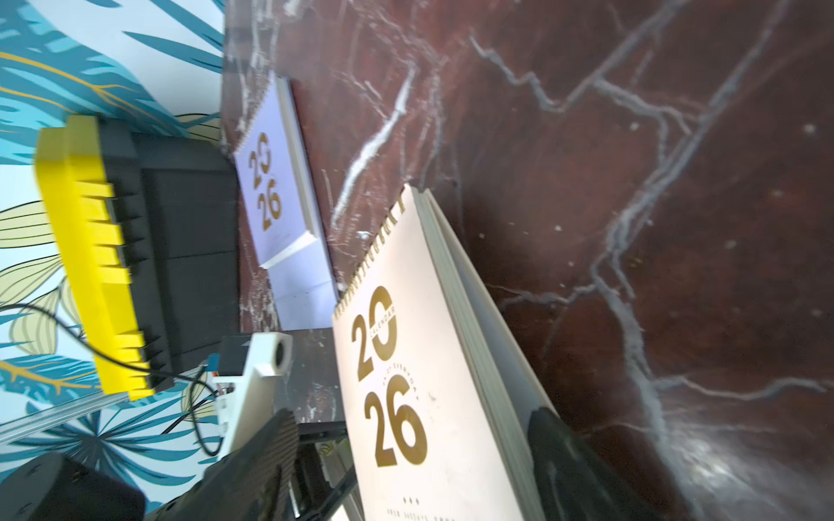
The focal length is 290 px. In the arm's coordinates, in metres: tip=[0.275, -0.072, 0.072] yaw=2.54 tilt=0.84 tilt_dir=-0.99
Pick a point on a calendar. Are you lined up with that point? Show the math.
Calendar: pixel (429, 361)
Where the gripper would land, going straight down: (450, 396)
Offset right in the image ≈ -0.015 m
Offset up in the image ≈ 0.006 m
Image right, in the arm's axes = (cos(yaw), sin(yaw)) = (cos(2.54), sin(2.54)) = (-0.824, 0.566)
Image up, in the arm's axes = (-sin(yaw), cos(yaw)) = (-0.566, -0.824)
Move = offset right * image right + offset up * image up = -0.015 * (-0.824, 0.566) + 0.006 * (-0.566, -0.824) = (0.009, -0.013) m
New position = tip + move = (0.275, -0.072) + (0.009, -0.013) = (0.284, -0.085) m
Length of the move = sqrt(0.009^2 + (-0.013)^2) = 0.016 m
Lined up (within 0.02 m)? 0.016 < 0.02, so yes
